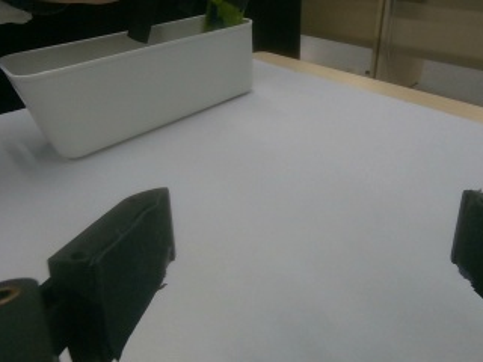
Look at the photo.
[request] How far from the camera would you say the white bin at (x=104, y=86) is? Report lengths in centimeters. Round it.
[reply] approx. 33 cm
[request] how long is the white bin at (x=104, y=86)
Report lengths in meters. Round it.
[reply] approx. 0.26 m
